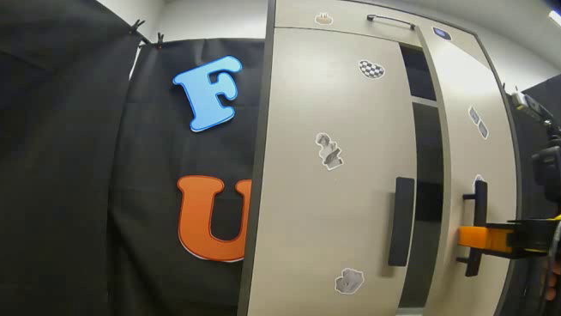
Along the camera's viewing axis, pixel (254, 216) is 394 mm out.
Straight-line distance, pixel (262, 189) to pixel (460, 180): 357 mm.
Of the two, pixel (219, 186) and pixel (356, 27), the farther is pixel (219, 186).
Pixel (460, 180) has a depth from the camera of 423 mm.
From the viewpoint of this photo, pixel (407, 86) is 457 mm away.
Between pixel (192, 212) and pixel (262, 189), the lens is nearest to pixel (262, 189).
distance from pixel (254, 216) to pixel (192, 212) is roughly 518 mm
